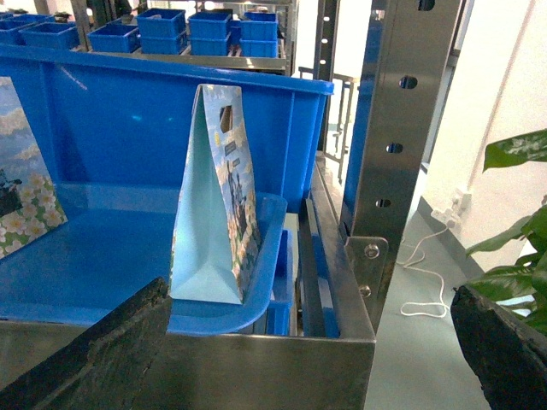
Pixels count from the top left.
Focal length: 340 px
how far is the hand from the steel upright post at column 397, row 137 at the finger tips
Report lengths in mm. Approximately 200 millimetres
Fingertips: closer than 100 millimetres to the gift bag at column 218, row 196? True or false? False
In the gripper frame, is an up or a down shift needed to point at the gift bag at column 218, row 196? Down
